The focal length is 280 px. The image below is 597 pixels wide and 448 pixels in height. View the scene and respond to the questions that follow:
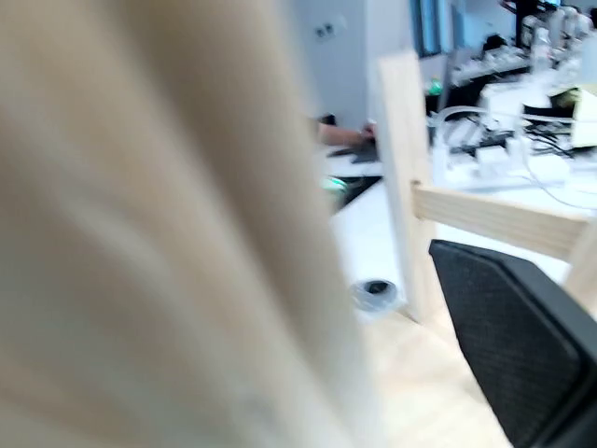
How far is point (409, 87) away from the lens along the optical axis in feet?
0.652

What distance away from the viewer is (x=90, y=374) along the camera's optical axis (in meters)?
0.078

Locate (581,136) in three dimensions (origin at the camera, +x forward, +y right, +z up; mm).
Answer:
(576, 577, 209)

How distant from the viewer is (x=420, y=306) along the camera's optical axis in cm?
24.3

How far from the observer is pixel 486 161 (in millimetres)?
477

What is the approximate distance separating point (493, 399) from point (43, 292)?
0.358 ft

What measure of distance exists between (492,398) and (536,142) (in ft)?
2.592

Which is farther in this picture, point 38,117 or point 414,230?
point 414,230

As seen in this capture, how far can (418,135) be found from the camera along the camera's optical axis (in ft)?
0.696

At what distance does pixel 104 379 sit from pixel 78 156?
0.060m

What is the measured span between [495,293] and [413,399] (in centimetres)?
16.5

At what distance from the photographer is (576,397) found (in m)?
0.044

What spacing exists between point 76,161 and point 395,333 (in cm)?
24.6

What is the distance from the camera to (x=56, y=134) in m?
0.063

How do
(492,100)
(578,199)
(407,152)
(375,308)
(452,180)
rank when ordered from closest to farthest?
(407,152) < (375,308) < (578,199) < (452,180) < (492,100)

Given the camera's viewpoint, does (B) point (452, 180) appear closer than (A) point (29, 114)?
No

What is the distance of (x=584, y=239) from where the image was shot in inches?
5.43

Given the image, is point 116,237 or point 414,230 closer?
point 116,237

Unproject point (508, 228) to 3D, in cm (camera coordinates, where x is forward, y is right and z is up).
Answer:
(16.2, 11.8, 0.5)

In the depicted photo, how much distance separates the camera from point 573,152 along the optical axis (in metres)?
0.545

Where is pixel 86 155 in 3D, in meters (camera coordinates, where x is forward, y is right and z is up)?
(0.066, -0.051, 0.019)

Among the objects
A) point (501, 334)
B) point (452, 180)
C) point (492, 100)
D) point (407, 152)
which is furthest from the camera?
point (492, 100)
